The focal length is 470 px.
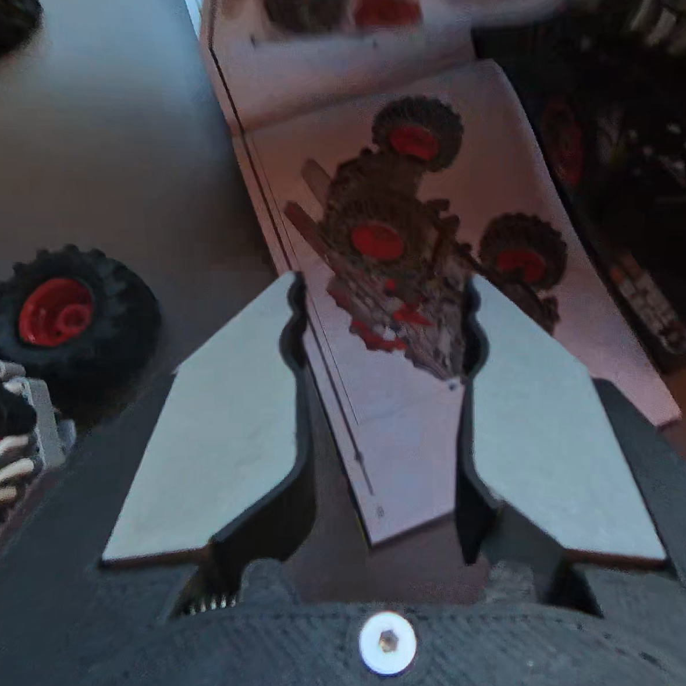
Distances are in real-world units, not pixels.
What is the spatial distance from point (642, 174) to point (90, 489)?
0.172 m

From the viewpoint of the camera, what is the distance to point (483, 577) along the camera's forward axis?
162mm

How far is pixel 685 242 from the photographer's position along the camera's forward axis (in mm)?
138

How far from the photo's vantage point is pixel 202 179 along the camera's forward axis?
0.222 m

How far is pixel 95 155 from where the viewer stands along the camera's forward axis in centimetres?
23.1

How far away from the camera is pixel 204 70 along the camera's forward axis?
0.242 meters

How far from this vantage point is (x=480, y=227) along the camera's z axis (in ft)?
0.641

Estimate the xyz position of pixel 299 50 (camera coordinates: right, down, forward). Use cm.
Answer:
(-1.9, -14.2, 22.1)

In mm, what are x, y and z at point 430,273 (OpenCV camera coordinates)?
(39, -31, 193)

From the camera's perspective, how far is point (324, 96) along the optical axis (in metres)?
0.219

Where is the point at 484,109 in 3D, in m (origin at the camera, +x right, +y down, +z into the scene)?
(0.067, -0.109, 0.204)

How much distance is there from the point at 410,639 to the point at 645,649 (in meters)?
0.025

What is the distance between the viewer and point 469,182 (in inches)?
7.83

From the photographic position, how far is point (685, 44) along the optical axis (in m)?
0.112
